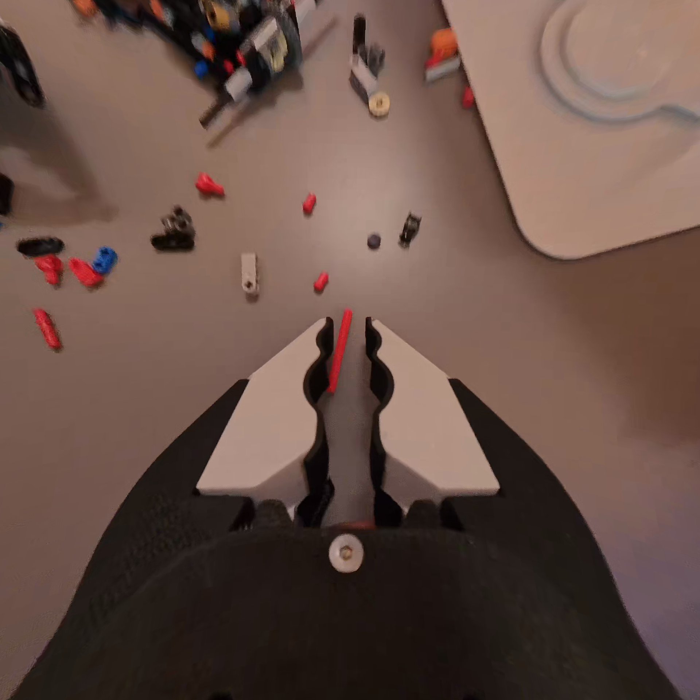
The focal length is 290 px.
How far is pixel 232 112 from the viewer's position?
183 mm

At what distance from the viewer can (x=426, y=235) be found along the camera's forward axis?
0.576 ft

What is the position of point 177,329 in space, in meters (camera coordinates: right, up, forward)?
(-0.100, 0.012, 0.170)

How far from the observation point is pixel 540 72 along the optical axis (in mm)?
181

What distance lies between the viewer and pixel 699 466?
0.162 meters

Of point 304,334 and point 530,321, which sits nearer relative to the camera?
point 304,334

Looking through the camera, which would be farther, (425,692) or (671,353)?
(671,353)

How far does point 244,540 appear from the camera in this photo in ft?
0.166

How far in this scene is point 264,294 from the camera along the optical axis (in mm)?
172

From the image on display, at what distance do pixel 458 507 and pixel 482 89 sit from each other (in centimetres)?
23.4

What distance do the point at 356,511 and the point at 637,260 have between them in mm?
218

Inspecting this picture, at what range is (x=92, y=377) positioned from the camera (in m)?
0.166

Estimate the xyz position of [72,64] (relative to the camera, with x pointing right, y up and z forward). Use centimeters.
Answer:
(-17.5, 17.9, 18.5)

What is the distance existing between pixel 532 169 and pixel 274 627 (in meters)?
0.232

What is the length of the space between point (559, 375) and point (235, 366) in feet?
0.606

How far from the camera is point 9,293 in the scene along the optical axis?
171 millimetres

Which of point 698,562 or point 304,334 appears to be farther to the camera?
point 698,562
